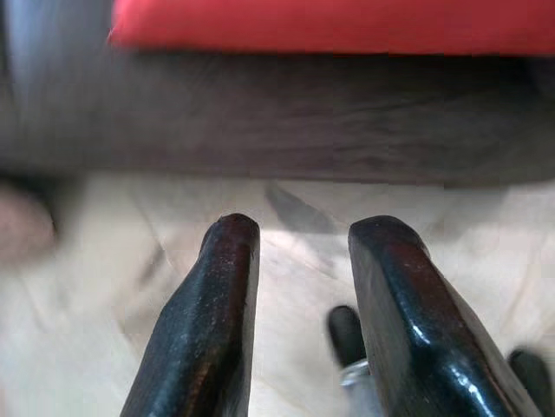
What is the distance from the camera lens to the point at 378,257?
7.5 cm

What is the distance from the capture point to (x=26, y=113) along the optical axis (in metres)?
0.365

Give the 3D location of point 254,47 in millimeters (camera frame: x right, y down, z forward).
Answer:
(-16, -107, 233)

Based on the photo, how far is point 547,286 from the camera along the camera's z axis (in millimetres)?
602

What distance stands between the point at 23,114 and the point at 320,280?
514mm

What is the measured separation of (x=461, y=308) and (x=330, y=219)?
0.626 meters

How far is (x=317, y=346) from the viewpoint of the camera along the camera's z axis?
638mm

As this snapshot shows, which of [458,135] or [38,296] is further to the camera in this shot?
[38,296]

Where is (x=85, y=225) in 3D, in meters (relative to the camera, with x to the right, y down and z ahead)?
(-0.447, 0.043, 0.811)

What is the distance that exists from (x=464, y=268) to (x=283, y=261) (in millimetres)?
333

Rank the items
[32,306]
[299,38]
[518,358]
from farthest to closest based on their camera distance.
[32,306], [518,358], [299,38]

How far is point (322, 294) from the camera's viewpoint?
656 millimetres

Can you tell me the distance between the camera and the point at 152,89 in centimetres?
31.4

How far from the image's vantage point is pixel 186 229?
0.743 metres

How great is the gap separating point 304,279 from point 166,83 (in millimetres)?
462

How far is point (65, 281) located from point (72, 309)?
0.069 meters

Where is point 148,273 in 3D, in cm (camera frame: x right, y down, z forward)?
(-27.3, 14.0, 73.9)

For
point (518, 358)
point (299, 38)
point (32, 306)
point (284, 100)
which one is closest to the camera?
point (299, 38)

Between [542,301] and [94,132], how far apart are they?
73.2 centimetres

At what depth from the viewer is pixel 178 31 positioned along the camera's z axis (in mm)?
242

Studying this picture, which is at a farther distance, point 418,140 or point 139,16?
point 418,140

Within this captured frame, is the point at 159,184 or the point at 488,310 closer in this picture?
the point at 488,310

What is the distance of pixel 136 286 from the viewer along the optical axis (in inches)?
29.07
